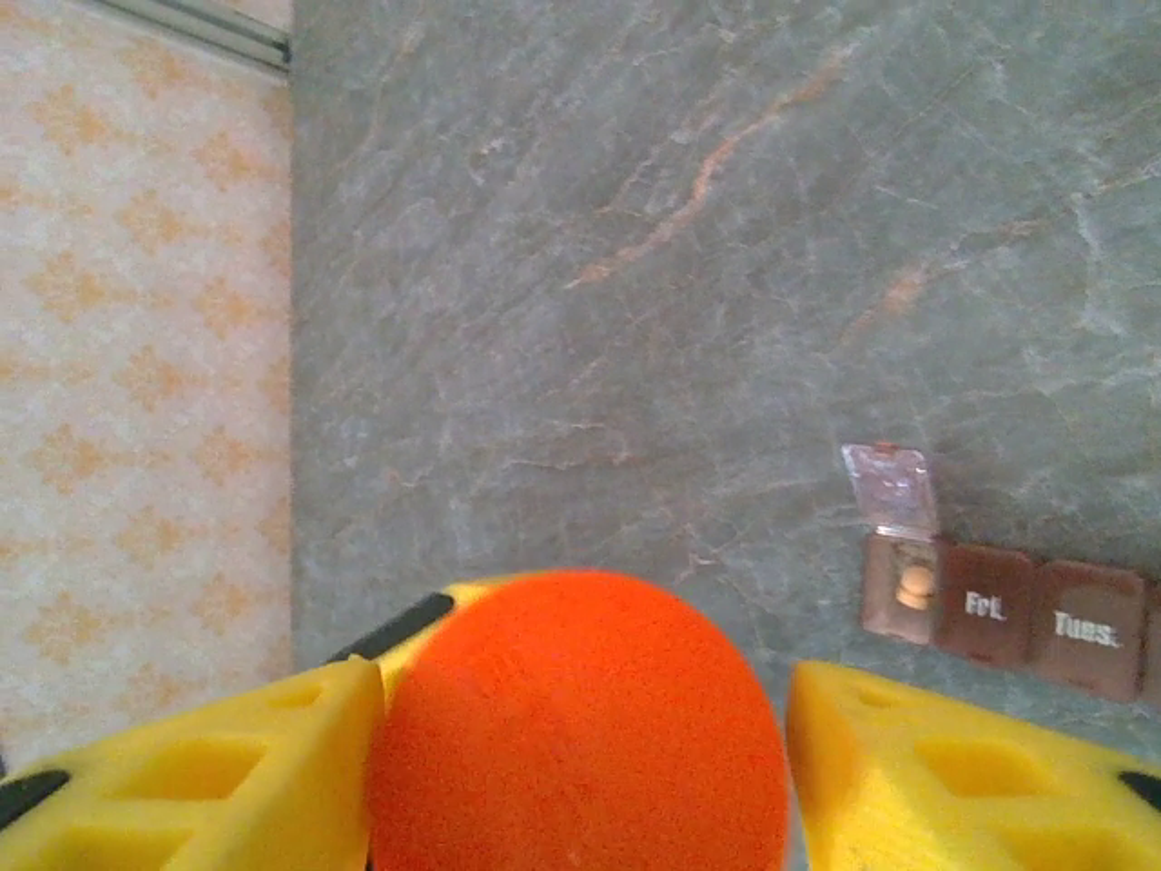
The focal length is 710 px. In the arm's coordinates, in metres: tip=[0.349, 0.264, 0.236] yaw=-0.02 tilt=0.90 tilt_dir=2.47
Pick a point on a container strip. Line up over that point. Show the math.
Container strip: pixel (1043, 626)
Spot straight below the gripper: (590, 696)
Offset right in the picture ≈ 0.008 m
Offset up in the picture ≈ -0.023 m, ignoring height (the point only appears above the landing spot because of the viewpoint)
Picture right, in the arm's axes = (cos(yaw), sin(yaw)) = (cos(-0.02), sin(-0.02)) = (1.000, -0.020)
Picture up, in the arm's axes = (-sin(yaw), cos(yaw)) = (0.020, 1.000)
Move = offset right × picture right + offset up × picture up = 0.008 × (1.000, -0.020) + (-0.023) × (0.020, 1.000) = (0.008, -0.023) m
Target = tip + move = (0.349, 0.264) + (0.008, -0.023) = (0.357, 0.241) m
Distance to move = √(0.008² + (-0.023)²) = 0.024 m
Lined up to begin with (within 0.02 m)? 0.024 ≥ 0.02, so no
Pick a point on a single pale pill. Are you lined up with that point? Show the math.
Single pale pill: pixel (917, 583)
Spot straight below the gripper: (590, 696)
Offset right in the picture ≈ -0.032 m, ignoring height (the point only appears right of the landing spot because of the viewpoint)
Offset up in the picture ≈ -0.014 m, ignoring height (the point only appears above the landing spot because of the viewpoint)
Picture right, in the arm's axes = (cos(yaw), sin(yaw)) = (cos(-0.02), sin(-0.02)) = (1.000, -0.020)
Picture up, in the arm's axes = (-sin(yaw), cos(yaw)) = (0.020, 1.000)
Move = offset right × picture right + offset up × picture up = -0.032 × (1.000, -0.020) + (-0.014) × (0.020, 1.000) = (-0.032, -0.013) m
Target = tip + move = (0.349, 0.264) + (-0.032, -0.013) = (0.317, 0.251) m
Distance to move = √((-0.032)² + (-0.013)²) = 0.035 m
Lined up (within 0.02 m)? 0.035 ≥ 0.02, so no
